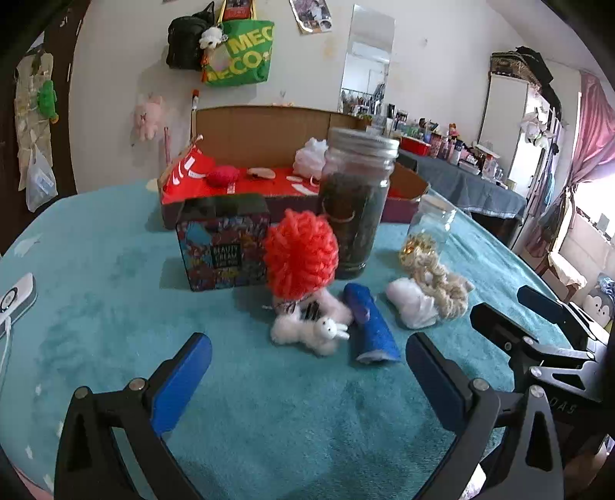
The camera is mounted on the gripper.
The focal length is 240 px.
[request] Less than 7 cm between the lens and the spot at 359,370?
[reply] No.
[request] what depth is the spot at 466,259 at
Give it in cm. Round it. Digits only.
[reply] 28
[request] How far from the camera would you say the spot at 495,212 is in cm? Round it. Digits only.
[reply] 105
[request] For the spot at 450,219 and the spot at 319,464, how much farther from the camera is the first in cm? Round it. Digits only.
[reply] 11
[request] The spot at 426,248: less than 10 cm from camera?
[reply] No.
